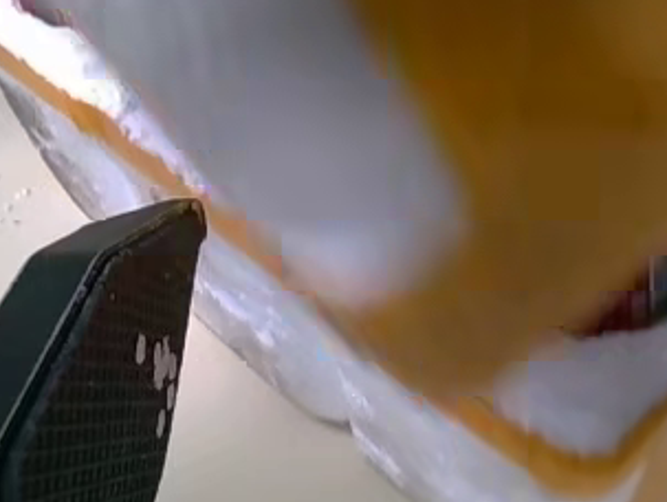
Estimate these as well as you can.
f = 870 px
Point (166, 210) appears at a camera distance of 9.8 centimetres.
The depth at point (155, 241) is 9.0 centimetres.
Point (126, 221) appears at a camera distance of 9.4 centimetres.
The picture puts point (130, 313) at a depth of 8.3 centimetres.
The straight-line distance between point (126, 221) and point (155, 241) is 0.6 centimetres.
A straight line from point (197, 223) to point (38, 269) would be 2.6 centimetres long.
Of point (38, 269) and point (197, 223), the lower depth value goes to point (38, 269).
